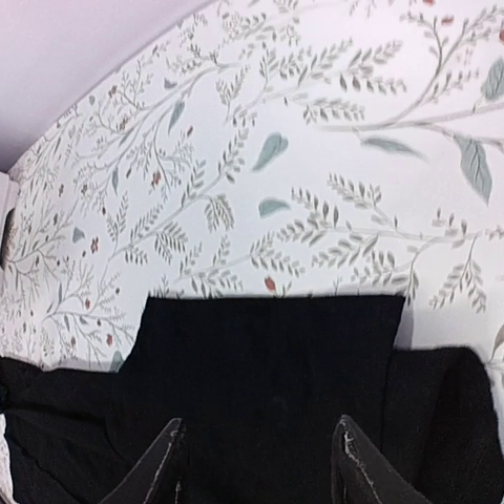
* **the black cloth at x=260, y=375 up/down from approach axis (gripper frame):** down: 0.06 m
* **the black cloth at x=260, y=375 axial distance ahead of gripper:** 0.09 m
